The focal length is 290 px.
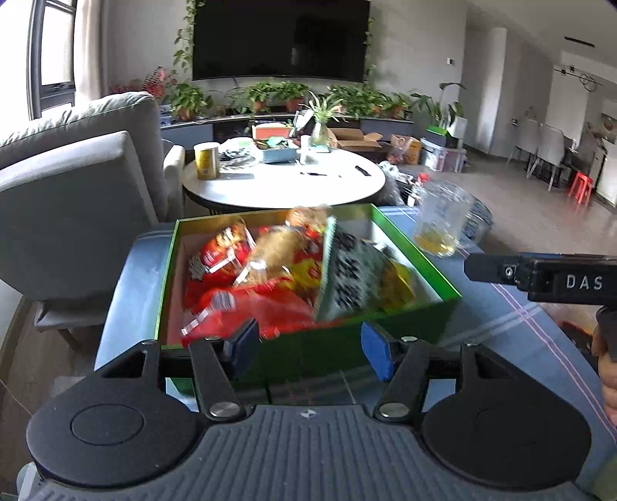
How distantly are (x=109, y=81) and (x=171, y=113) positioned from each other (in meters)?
0.64

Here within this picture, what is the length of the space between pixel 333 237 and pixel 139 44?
2.53m

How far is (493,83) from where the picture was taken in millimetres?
2737

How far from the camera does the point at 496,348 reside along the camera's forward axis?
0.27 metres

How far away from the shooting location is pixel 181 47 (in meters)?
1.69

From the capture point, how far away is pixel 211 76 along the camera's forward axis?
6.378 feet

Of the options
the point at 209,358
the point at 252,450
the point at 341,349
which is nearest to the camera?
the point at 252,450

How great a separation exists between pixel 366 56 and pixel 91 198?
2.73 metres

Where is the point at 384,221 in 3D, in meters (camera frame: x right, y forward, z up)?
(0.105, 0.373, 0.048)

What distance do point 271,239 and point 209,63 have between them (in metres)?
2.36

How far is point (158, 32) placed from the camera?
60.36 inches

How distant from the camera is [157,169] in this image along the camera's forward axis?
22.02 inches

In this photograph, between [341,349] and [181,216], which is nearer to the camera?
[341,349]

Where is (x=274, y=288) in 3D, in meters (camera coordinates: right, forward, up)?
(-0.025, 0.231, -0.025)

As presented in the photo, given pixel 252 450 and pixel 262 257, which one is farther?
pixel 262 257

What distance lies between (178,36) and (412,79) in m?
2.32

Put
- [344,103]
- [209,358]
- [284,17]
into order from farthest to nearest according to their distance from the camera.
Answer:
[344,103] → [284,17] → [209,358]

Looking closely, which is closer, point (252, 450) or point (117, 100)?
point (252, 450)

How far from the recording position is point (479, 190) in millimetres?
2318

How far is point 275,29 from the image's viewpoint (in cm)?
183.4

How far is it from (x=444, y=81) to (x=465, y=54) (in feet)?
2.47

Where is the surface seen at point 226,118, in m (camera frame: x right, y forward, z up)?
(-0.628, 2.050, 1.116)

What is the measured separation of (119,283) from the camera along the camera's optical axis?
331mm
